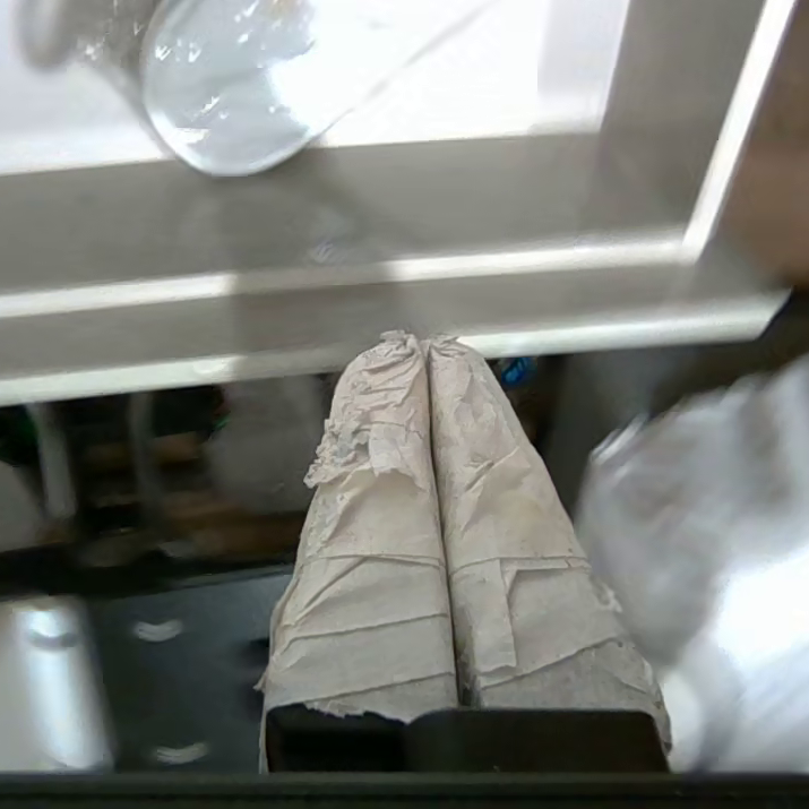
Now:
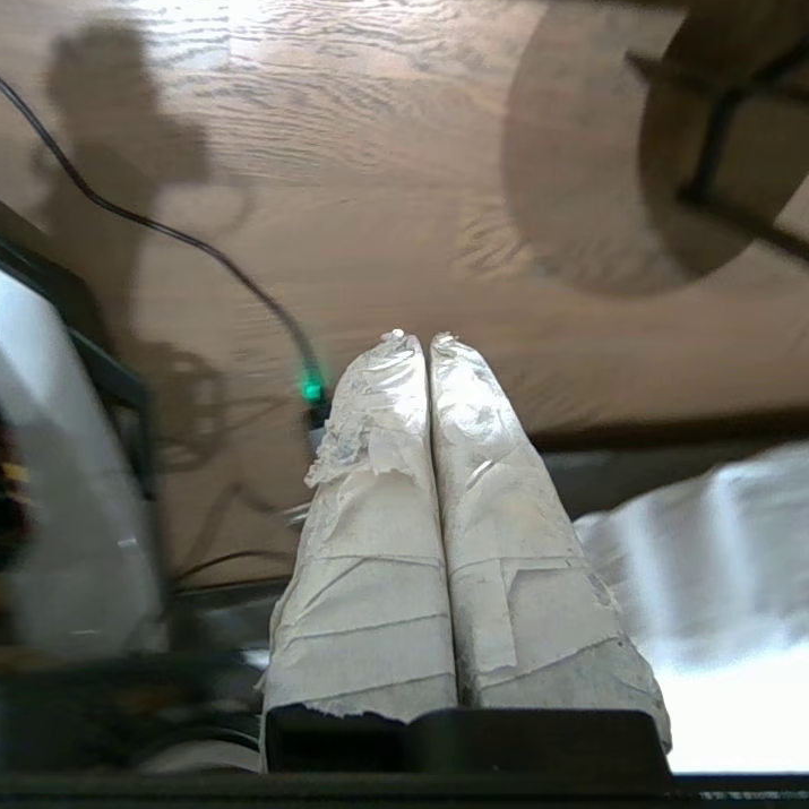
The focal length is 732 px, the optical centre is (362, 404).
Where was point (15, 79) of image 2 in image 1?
out of view
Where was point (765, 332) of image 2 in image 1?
out of view
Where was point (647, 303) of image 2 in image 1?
out of view
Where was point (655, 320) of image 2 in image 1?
out of view
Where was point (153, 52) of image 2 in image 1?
out of view
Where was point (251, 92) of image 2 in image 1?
out of view
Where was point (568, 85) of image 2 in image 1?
out of view
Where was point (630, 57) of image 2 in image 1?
out of view
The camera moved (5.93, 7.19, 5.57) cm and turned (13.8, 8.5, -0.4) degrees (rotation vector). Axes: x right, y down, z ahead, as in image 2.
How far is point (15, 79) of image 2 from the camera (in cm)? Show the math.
Same point in image 1: out of view, so can't triangulate
Depth by eye ~ 76.7 cm
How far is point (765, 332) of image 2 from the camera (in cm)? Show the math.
Same point in image 1: out of view, so can't triangulate
Depth by eye ~ 117.3 cm
